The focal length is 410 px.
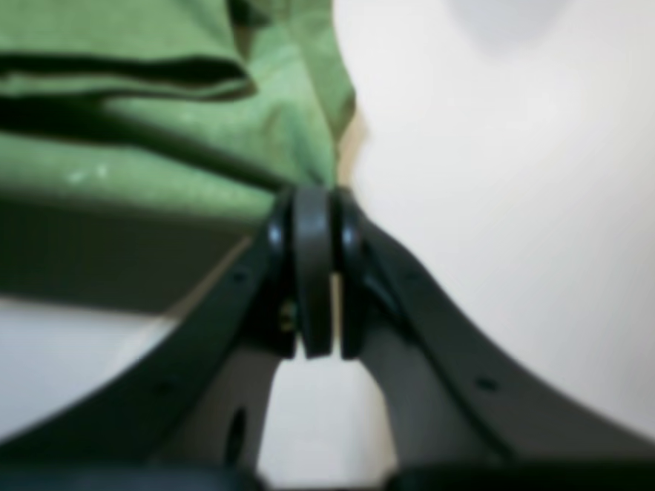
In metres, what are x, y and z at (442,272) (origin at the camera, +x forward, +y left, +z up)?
(0.191, -0.054, -0.013)

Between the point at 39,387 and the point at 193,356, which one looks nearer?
the point at 193,356

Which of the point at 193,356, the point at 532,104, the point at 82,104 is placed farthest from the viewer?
the point at 532,104

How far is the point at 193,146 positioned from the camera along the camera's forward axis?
152 millimetres

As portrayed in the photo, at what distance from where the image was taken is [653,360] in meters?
0.231

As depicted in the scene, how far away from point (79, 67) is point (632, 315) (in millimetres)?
291

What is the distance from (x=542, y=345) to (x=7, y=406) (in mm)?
235

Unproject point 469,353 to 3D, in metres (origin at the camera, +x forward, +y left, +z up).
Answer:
(0.063, -0.022, -0.017)

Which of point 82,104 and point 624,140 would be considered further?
point 624,140

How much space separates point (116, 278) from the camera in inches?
5.92

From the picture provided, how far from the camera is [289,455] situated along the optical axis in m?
0.171

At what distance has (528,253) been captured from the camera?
205 mm

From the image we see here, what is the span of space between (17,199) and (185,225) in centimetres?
5.6

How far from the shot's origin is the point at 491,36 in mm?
200

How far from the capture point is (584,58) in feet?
0.714

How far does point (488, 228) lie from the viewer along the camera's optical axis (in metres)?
0.198

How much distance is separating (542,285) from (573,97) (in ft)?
0.334

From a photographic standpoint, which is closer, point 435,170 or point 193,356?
point 193,356

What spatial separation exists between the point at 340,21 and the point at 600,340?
211 millimetres

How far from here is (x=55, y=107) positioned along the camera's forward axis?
0.467 feet

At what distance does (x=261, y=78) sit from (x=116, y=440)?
14.1 cm

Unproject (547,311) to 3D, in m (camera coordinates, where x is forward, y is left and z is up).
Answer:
(0.209, -0.114, -0.034)

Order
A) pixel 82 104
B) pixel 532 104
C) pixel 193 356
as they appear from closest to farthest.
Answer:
pixel 193 356 < pixel 82 104 < pixel 532 104
